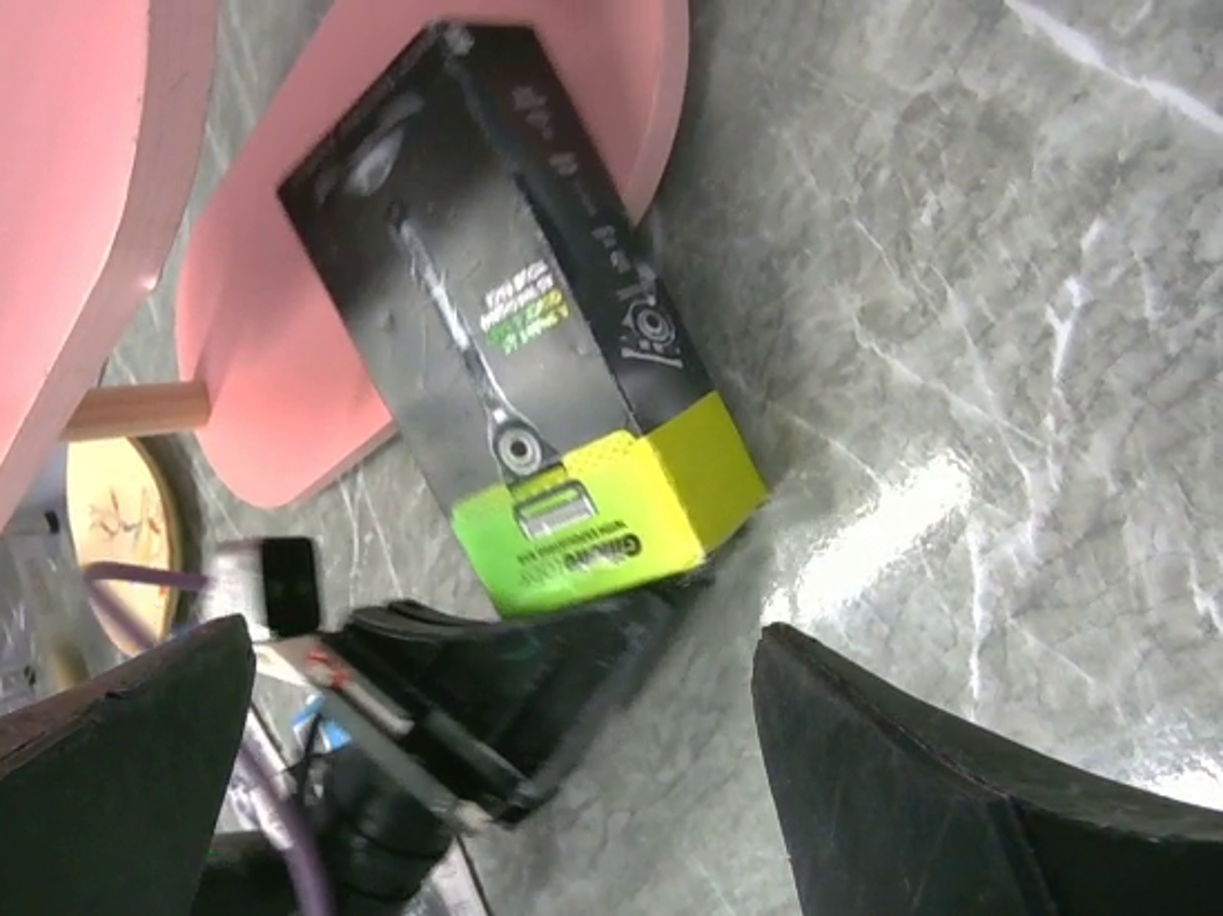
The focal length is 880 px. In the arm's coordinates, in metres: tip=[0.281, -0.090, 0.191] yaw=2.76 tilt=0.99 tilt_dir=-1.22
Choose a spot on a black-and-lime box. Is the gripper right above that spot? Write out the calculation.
Black-and-lime box: at (542, 379)
Where the gripper would land: (929, 506)
Gap right in the picture ≈ -0.093 m
Gap up in the picture ≈ 0.039 m
Picture right, in the arm's axes = (cos(yaw), sin(yaw)) = (cos(2.76), sin(2.76)) = (-0.928, 0.372)
Picture up, in the arm's axes = (-sin(yaw), cos(yaw)) = (-0.372, -0.928)
Move = gap right · picture right + gap up · picture up = -0.093 · (-0.928, 0.372) + 0.039 · (-0.372, -0.928) = (0.072, -0.071) m
Target = tip + move = (0.281, -0.090) + (0.072, -0.071) = (0.353, -0.161) m
Length of the move = √(0.072² + (-0.071)²) = 0.101 m
Lined up (within 0.02 m)? 0.101 ≥ 0.02, so no
